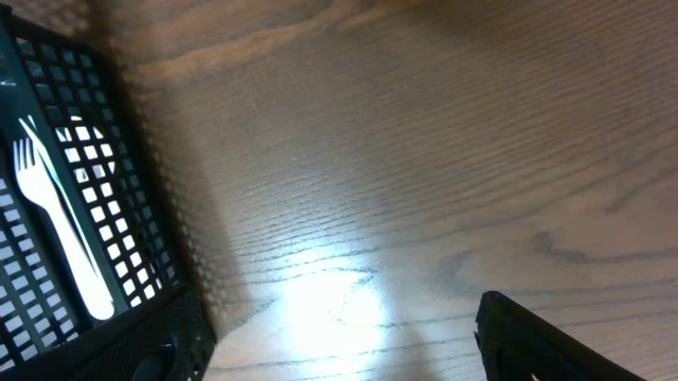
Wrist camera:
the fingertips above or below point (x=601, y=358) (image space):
above
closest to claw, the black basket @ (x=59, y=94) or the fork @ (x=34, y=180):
black basket
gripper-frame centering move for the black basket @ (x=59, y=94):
left: 16.1 cm and up: 3.9 cm
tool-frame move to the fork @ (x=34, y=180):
left: 23.5 cm, down: 3.2 cm and forward: 16.9 cm
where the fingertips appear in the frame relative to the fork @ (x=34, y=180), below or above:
below
